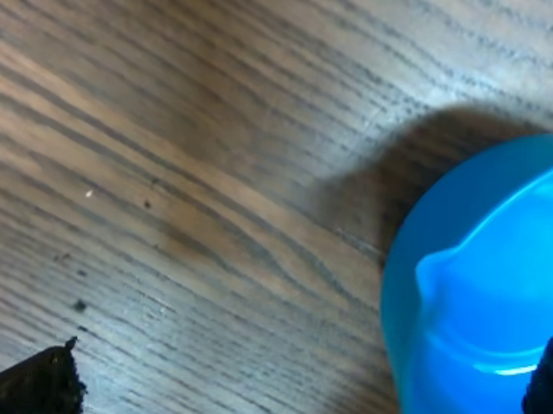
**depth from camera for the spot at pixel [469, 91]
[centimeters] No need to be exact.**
Estimated at 12 centimeters.

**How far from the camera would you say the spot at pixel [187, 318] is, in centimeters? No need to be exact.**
13 centimeters from the camera.

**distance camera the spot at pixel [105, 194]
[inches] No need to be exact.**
It's 5 inches away.

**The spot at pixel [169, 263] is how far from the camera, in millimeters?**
Roughly 128 millimeters from the viewpoint.

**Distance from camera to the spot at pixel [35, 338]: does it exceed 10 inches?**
no

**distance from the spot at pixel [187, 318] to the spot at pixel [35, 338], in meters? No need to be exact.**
The distance is about 0.04 meters.

